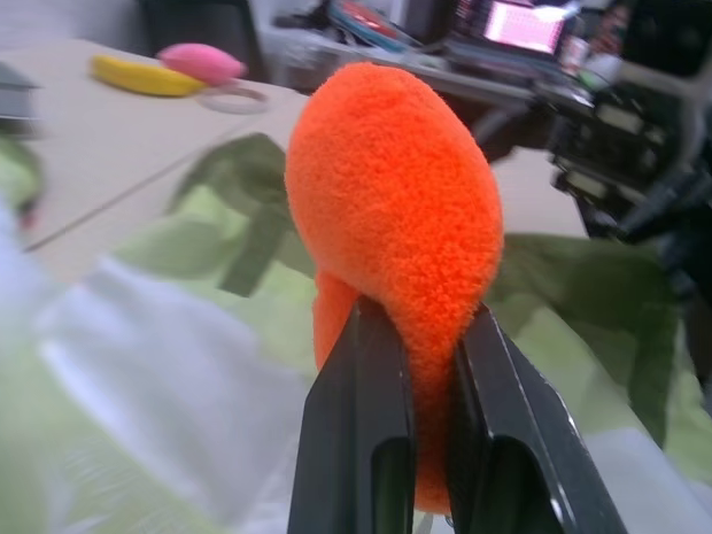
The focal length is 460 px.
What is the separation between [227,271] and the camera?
0.269 m

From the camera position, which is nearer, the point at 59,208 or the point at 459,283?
the point at 459,283

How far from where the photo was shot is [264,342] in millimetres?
231

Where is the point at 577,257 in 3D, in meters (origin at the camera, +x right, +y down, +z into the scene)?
(0.142, -0.006, 0.288)

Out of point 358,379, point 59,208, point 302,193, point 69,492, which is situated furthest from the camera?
point 59,208

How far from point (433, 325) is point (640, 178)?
7.51 inches

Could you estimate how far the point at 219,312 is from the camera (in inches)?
9.33

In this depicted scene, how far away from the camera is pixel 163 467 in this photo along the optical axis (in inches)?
6.66

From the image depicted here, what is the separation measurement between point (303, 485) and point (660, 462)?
0.712 ft

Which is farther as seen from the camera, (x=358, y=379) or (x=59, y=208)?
(x=59, y=208)

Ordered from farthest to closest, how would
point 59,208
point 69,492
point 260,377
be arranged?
point 59,208
point 260,377
point 69,492

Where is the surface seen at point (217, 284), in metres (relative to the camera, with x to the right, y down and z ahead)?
(-0.079, 0.010, 0.258)

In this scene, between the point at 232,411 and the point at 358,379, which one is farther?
the point at 232,411

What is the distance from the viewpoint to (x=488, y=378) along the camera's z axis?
0.210ft

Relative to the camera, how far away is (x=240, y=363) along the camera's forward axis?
0.215m

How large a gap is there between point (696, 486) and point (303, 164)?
9.64 inches

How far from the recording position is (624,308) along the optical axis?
286 millimetres

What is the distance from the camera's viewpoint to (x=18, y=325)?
201mm

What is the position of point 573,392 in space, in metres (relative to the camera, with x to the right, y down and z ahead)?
(0.113, 0.065, 0.233)

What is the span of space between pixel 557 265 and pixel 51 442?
0.929 feet

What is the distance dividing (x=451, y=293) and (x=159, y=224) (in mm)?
248

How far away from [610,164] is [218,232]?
0.741 ft

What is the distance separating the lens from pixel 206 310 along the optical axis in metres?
0.235
